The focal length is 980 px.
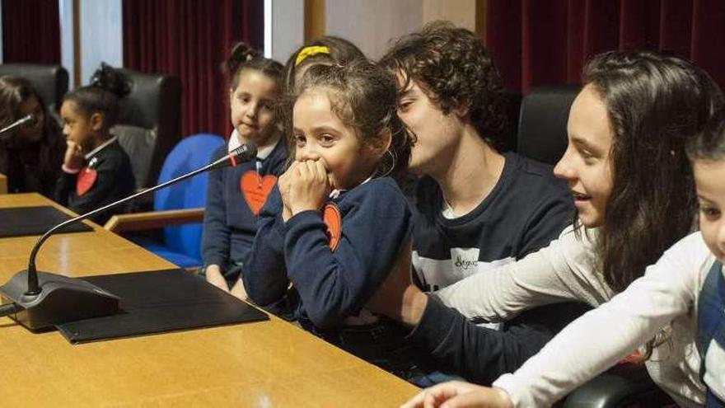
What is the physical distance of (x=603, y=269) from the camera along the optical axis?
1.54m

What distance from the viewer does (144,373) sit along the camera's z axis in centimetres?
132

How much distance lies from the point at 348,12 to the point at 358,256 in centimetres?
213

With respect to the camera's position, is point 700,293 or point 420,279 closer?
point 700,293

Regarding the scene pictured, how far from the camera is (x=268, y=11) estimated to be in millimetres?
4145

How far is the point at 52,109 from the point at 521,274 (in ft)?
11.1

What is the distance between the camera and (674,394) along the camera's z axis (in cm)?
141

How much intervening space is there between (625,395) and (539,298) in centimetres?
43

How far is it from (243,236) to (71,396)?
1.49m

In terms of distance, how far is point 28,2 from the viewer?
650 cm

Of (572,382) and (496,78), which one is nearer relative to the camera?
(572,382)

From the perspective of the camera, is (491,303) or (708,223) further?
(491,303)

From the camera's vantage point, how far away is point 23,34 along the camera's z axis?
259 inches

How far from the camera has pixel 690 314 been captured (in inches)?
52.3

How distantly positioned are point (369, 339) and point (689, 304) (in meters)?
0.62

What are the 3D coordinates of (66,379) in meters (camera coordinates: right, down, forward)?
(-0.39, 0.23, 1.29)

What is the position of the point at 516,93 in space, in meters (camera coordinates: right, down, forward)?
(0.37, -0.27, 2.37)

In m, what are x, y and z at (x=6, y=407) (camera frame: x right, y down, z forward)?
(-0.43, 0.25, 1.19)

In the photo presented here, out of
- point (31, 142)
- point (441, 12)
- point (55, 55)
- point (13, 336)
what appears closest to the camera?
point (13, 336)

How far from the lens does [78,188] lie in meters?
3.72

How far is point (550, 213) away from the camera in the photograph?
1.82 meters

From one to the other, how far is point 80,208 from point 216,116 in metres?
1.19

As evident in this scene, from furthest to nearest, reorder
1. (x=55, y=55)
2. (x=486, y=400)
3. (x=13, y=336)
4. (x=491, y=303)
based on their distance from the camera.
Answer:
(x=55, y=55) > (x=491, y=303) > (x=13, y=336) > (x=486, y=400)
